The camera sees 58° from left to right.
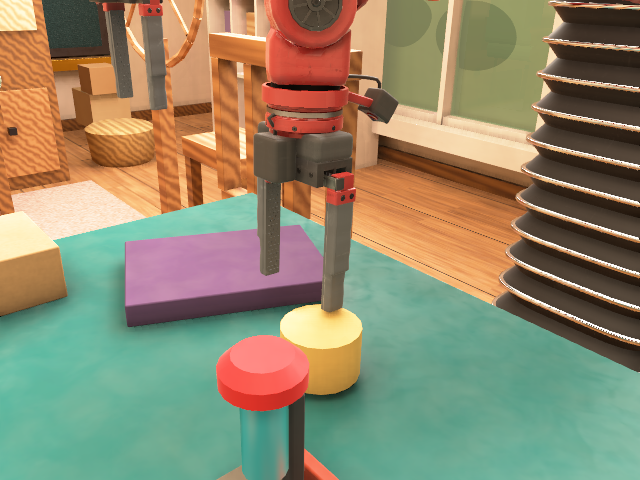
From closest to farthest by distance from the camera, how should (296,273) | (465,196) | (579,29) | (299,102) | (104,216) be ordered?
(299,102) < (296,273) < (579,29) < (104,216) < (465,196)

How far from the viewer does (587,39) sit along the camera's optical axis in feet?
3.05

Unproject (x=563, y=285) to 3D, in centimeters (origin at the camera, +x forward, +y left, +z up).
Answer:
(106.3, -44.9, -8.4)

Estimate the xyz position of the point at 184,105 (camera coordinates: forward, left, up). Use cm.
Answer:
(515.5, 121.3, 120.4)

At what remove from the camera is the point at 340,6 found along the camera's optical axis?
407 millimetres

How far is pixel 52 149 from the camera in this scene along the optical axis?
10.887 ft

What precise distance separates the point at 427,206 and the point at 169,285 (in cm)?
268.9

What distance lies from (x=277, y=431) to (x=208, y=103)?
17.420 ft

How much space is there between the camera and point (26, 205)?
9.873 ft

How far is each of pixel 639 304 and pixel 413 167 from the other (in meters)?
2.90

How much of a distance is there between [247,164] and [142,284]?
2.375ft

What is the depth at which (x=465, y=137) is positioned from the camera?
3208 mm

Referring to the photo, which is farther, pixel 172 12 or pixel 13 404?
pixel 172 12

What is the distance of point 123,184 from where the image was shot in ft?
11.17

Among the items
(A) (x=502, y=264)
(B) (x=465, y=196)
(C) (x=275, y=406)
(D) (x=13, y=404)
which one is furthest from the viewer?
(B) (x=465, y=196)

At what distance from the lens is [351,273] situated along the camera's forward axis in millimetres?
686

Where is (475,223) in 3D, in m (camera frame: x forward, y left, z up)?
(2.955, -0.798, 0.085)

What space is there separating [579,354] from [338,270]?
0.829 ft

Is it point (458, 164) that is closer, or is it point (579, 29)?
point (579, 29)

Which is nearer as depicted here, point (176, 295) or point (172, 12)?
point (176, 295)

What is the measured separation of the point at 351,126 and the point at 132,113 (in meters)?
4.23

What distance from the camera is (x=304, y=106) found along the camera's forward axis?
43.6 centimetres

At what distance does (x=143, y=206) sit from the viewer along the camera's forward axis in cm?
307.9
